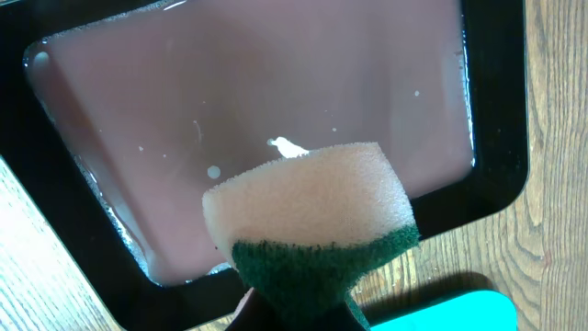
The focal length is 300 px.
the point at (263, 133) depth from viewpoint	19.0 centimetres
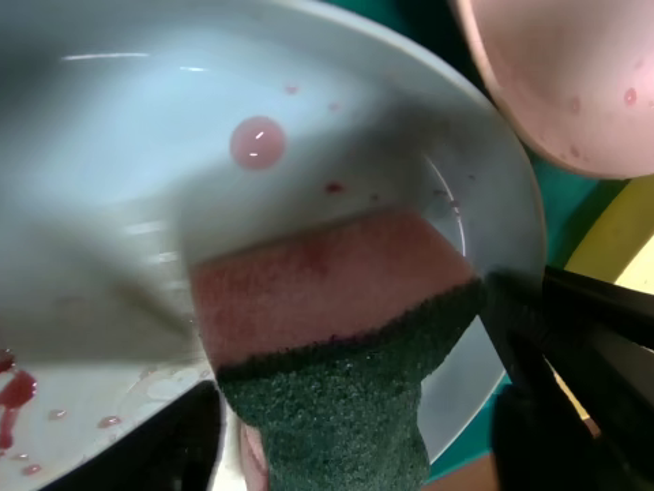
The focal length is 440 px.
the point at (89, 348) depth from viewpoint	9.0 centimetres
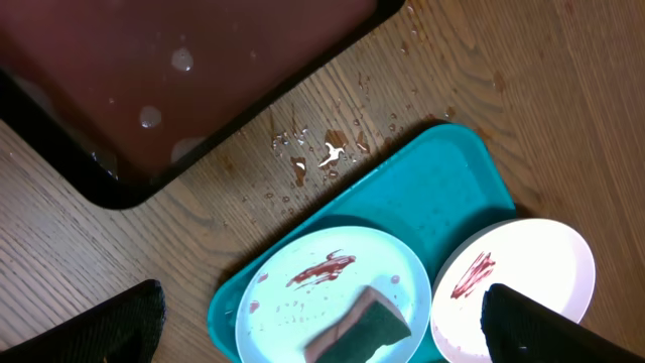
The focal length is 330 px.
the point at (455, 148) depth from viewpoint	31.0 centimetres
